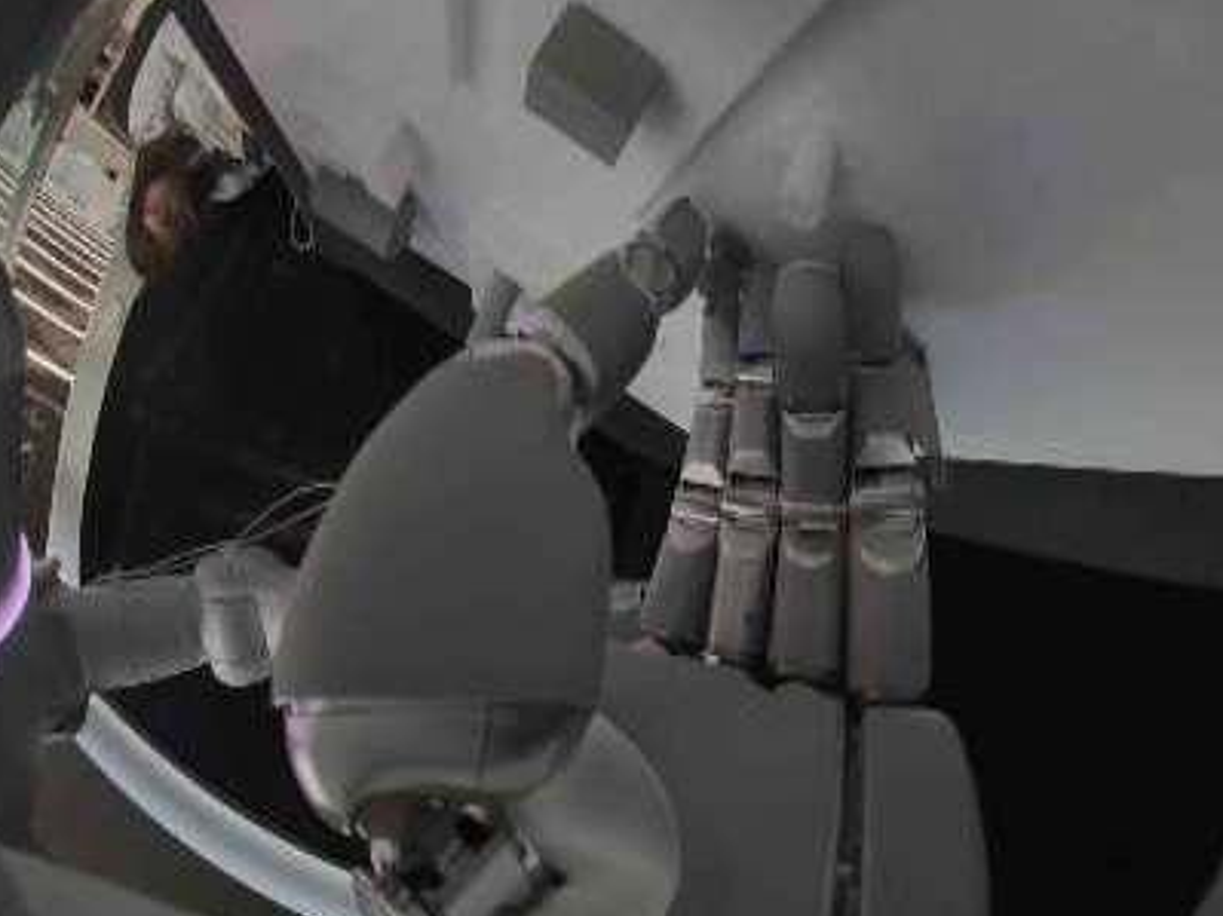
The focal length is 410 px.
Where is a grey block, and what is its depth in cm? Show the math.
Position in the image: (586, 81)
Opposite edges: (560, 129), (623, 34)
Size in pixels = √((623 - 560)² + (129 - 34)²) = 114 px
Real size ≈ 2.0 cm
Depth = focal length × real size / size in pixels = 410 × 2.0 / 114 = 7.2 cm
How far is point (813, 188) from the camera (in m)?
0.07
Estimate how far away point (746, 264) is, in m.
0.12
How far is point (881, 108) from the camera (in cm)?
6.1
